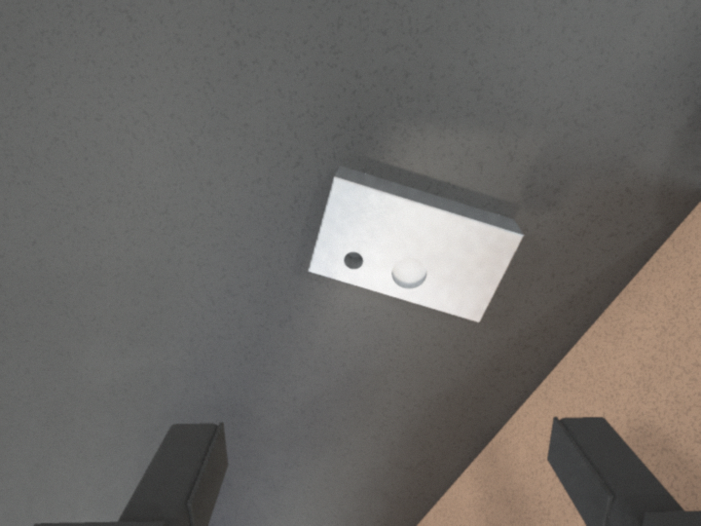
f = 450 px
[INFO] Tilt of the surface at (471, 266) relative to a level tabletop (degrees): 0
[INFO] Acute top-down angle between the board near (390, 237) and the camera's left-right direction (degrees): 16
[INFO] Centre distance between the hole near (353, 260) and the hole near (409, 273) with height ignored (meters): 0.02
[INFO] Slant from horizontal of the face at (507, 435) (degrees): 90
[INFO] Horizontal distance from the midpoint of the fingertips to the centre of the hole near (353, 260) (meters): 0.02
